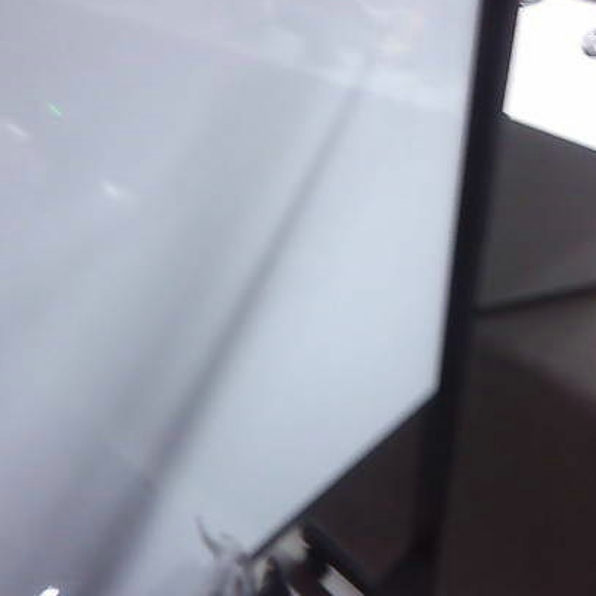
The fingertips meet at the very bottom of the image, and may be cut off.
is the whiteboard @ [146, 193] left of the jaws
yes
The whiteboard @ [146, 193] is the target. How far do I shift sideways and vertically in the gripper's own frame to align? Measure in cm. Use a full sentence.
To line the gripper up with the whiteboard @ [146, 193] in its own frame, it should move 8.1 cm left and 3.3 cm down.
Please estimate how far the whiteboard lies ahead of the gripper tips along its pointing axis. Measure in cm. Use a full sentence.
The along-axis distance from the fingertips to the whiteboard works out to 26.4 cm.
